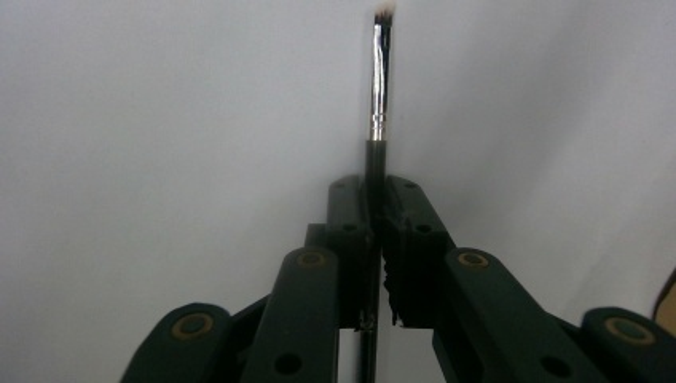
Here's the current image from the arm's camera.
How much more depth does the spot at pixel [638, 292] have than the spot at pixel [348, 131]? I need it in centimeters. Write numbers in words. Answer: two centimetres
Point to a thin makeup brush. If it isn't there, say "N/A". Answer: [378, 88]
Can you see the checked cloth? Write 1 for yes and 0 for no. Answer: 0
